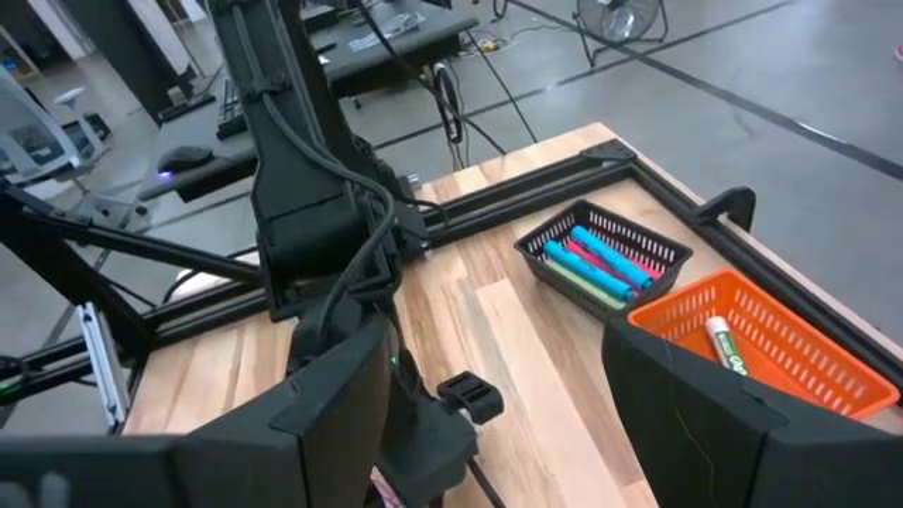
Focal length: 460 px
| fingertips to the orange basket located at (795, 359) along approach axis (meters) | 0.226 |
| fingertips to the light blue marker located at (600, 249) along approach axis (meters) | 0.391 |
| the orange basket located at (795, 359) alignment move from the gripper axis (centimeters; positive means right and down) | [27.3, 15.6] |
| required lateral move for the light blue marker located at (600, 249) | right |
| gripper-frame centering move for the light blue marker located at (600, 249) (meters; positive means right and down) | [0.155, 0.118] |
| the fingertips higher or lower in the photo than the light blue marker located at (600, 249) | lower |
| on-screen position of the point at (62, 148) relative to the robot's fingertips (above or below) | above |
